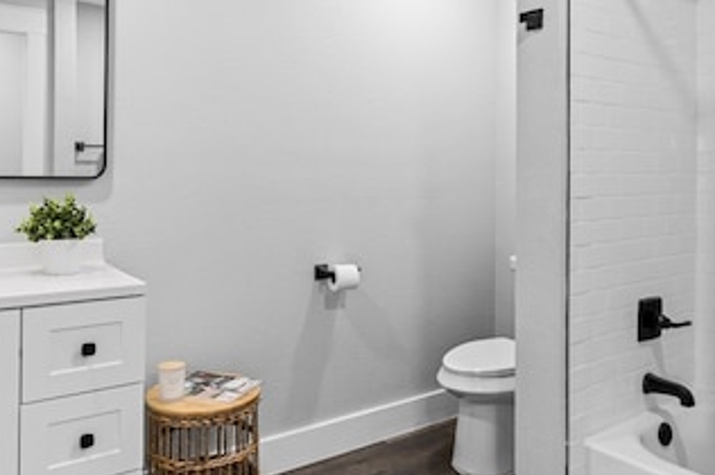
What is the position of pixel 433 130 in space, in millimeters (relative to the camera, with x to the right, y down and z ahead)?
(376, -543, 3175)

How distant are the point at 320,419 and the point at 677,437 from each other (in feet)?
4.60

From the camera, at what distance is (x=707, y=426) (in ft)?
8.17

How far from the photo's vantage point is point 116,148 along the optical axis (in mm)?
2245

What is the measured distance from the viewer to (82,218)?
79.7 inches

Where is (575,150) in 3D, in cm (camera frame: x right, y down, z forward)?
(71, -29, 210)

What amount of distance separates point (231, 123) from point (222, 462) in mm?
1226

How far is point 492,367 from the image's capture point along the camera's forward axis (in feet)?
8.86

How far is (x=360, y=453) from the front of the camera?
9.71 feet

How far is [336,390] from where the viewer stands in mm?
2933

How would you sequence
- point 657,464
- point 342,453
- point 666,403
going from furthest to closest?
point 342,453 → point 666,403 → point 657,464

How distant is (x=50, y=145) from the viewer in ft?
6.91

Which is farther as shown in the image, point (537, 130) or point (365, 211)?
point (365, 211)

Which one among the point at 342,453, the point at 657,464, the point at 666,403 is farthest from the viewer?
the point at 342,453

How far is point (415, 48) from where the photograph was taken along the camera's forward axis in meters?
3.06

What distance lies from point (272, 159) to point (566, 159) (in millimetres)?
1174

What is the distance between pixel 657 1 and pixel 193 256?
78.8 inches

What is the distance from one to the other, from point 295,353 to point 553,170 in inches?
52.5

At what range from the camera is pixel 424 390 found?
128 inches

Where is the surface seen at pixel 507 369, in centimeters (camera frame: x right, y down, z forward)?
(60, 52, 266)

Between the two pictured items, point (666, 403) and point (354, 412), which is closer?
point (666, 403)

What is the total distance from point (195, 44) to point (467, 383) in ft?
5.61

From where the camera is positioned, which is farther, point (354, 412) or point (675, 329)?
point (354, 412)
